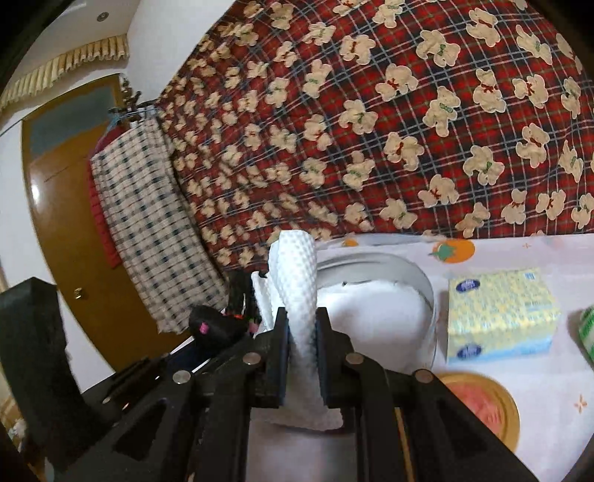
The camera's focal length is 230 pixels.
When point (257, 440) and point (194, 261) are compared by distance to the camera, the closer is point (257, 440).
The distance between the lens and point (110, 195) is 72.1 cm.
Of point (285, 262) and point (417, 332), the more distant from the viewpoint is point (417, 332).
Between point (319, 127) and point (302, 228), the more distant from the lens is point (302, 228).
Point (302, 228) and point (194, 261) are 54.4 cm apart.
